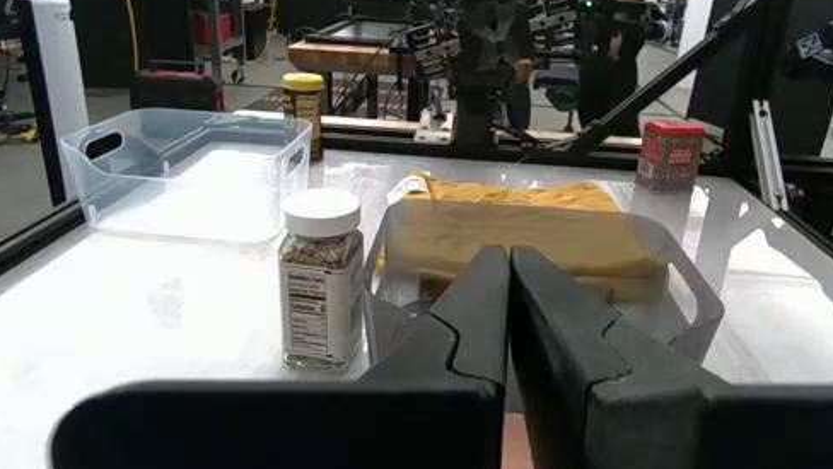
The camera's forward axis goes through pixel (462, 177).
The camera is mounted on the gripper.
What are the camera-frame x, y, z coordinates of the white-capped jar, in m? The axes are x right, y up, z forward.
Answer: (-0.079, -0.037, 0.316)
